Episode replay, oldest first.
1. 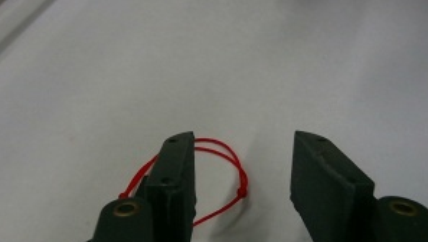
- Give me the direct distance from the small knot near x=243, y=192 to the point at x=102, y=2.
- 17cm
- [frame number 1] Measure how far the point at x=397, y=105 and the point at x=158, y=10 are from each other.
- 16cm
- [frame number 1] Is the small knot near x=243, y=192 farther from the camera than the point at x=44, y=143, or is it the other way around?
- the point at x=44, y=143
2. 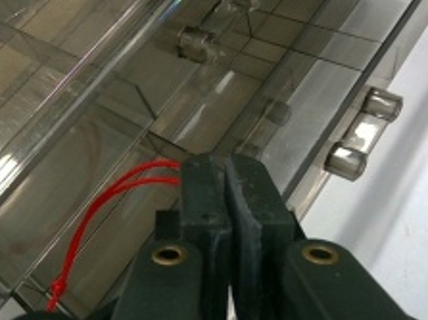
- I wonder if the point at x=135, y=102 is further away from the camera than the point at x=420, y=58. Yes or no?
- no
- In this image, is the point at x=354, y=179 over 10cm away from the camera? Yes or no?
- yes
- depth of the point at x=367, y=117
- 14cm
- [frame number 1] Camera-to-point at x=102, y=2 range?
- 23cm
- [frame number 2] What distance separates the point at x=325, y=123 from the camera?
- 21cm
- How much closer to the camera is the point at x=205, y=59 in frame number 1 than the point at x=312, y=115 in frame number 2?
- 3cm
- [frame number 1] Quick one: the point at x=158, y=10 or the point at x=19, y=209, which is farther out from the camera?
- the point at x=158, y=10
